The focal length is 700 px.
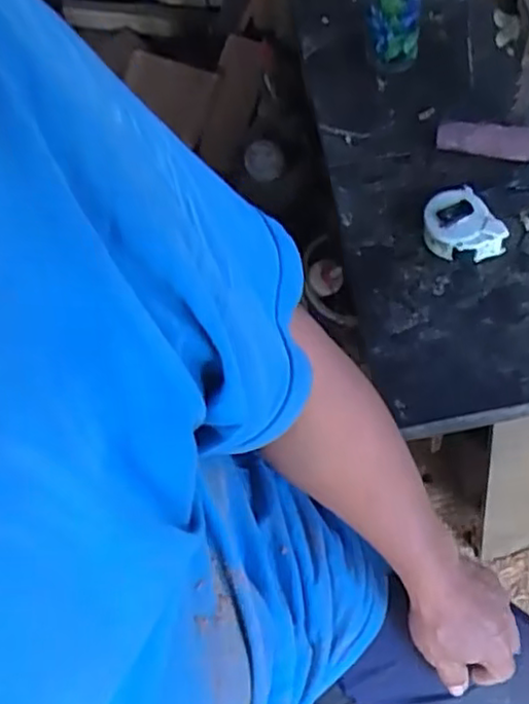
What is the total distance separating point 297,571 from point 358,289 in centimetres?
28.2

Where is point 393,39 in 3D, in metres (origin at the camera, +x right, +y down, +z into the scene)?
(0.146, -0.331, 0.773)

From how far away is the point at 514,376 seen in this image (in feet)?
1.931

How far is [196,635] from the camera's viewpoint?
0.327 meters

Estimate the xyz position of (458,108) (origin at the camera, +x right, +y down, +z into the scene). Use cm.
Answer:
(20.7, -25.1, 73.3)

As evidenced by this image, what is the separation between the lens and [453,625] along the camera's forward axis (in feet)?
1.627

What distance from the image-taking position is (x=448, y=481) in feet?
4.162

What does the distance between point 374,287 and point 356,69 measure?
28.8cm

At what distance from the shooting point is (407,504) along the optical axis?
45.0 centimetres

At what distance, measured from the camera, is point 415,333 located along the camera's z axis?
63.0 centimetres

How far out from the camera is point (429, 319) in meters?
0.635

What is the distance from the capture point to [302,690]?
0.532m

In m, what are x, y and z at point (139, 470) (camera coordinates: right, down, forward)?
(-0.035, 0.036, 0.214)

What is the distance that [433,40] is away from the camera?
0.803 m
